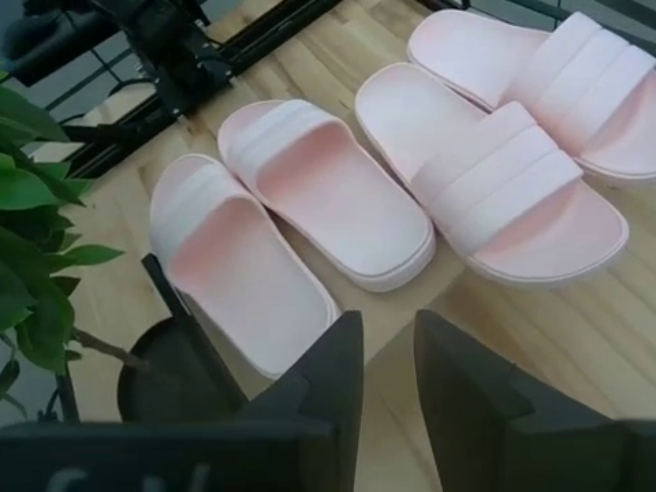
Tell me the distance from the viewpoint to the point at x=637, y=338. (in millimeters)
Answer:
386
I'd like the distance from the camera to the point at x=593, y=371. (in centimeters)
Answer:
38.7
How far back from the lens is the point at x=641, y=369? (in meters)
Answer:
0.374
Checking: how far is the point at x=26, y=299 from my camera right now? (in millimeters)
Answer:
199
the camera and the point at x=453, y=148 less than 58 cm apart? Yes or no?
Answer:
yes
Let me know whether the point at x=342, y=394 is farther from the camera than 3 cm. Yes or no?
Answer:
yes
